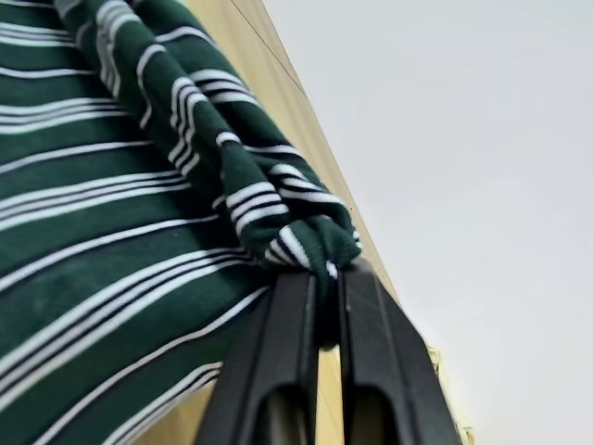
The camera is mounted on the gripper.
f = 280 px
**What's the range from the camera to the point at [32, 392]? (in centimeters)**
8.2 cm

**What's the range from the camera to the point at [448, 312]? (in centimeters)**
57.4 cm

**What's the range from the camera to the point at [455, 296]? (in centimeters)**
57.3 cm

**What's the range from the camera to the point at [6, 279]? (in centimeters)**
9.0 cm

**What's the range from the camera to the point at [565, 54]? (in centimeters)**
50.6 cm

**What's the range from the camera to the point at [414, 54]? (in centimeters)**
59.9 cm

